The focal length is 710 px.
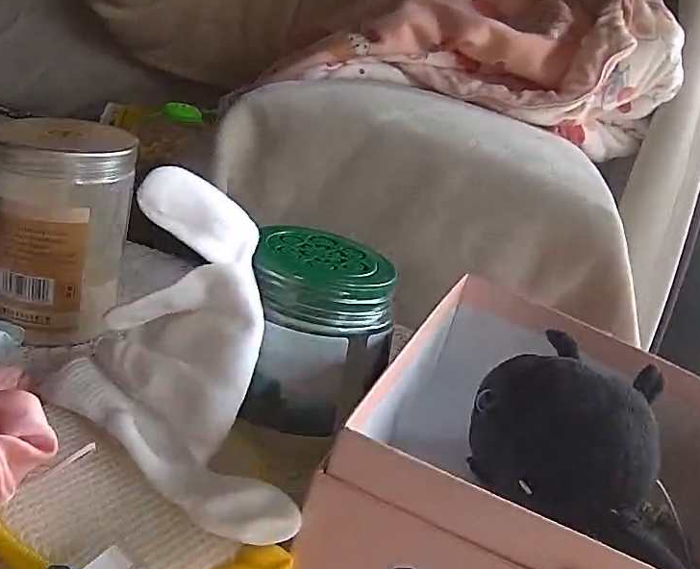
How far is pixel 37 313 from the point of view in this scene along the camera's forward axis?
0.322 metres

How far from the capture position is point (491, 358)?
1.248 ft

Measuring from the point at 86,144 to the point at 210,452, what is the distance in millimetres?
164

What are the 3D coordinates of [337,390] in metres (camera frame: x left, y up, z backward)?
(0.005, -0.042, -0.284)

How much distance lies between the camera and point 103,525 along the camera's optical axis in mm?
209

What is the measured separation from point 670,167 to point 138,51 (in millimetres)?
761

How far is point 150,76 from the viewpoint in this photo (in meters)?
1.043

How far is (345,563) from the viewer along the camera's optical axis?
0.212 meters

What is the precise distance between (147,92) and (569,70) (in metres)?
0.670

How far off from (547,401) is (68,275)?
0.222 meters

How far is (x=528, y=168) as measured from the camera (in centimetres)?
42.2

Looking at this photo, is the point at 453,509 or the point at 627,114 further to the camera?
the point at 627,114

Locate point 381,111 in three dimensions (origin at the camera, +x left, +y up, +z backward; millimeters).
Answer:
(-21, 108, -438)

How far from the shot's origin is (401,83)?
656 millimetres

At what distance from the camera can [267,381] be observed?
0.280m

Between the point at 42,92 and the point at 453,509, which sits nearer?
the point at 453,509

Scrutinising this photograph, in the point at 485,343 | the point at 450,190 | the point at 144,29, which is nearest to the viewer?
the point at 485,343

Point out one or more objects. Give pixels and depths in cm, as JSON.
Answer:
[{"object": "black plush toy", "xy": [565, 427], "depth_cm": 27.4}, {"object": "pink box", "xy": [460, 542], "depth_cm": 19.7}]
